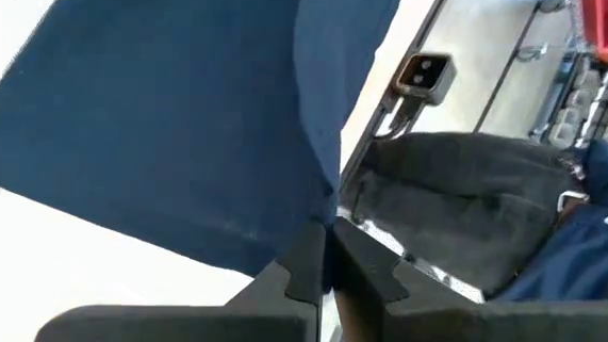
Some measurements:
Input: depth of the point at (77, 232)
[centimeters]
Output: 21.7 centimeters
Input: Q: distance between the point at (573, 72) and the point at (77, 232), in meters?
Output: 3.725 meters
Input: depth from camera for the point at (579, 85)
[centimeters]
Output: 288.8 centimeters
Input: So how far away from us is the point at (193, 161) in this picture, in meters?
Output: 0.250 meters
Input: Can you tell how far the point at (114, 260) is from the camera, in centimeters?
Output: 23.8 centimeters
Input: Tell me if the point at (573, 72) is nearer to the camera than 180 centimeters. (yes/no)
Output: no
